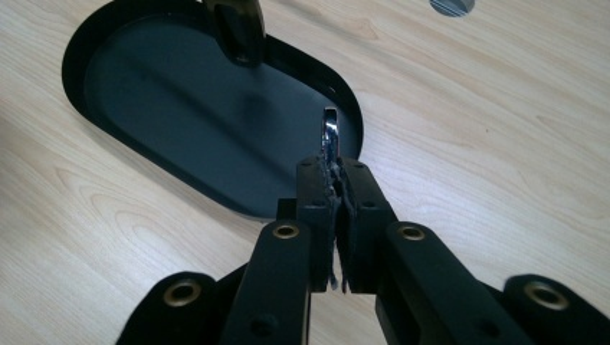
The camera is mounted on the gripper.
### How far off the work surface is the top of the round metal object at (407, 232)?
About 18.2 centimeters.

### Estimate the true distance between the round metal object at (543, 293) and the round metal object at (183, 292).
About 8.4 centimeters.

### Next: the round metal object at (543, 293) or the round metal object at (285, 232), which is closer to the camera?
The round metal object at (543, 293).

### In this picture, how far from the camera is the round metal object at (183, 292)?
About 7.5 centimeters.

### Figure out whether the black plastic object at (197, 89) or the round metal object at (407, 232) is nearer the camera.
The round metal object.

